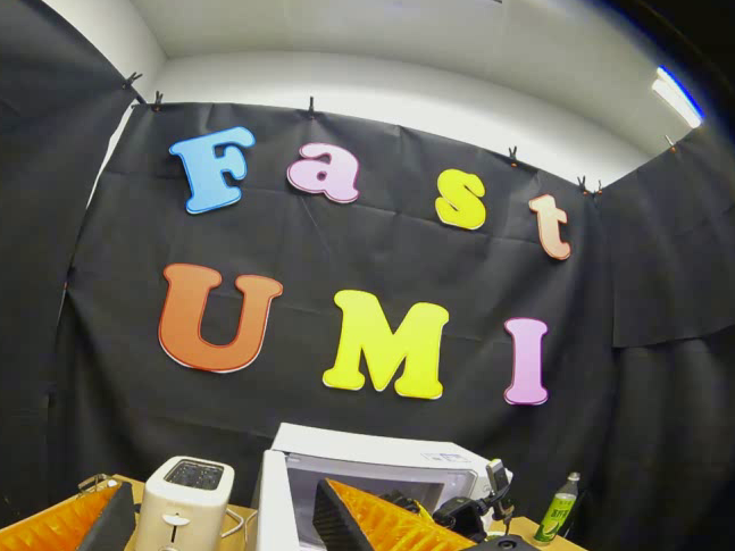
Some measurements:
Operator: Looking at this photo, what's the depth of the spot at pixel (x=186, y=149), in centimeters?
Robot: Maybe 97.4cm.
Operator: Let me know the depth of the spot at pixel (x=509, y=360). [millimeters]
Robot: The depth is 987mm.
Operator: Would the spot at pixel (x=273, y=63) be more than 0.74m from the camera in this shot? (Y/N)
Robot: Y
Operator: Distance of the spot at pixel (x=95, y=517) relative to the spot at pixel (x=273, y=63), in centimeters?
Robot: About 217.6cm, straight-line.
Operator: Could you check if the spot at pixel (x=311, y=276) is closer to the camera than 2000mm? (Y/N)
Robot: Y
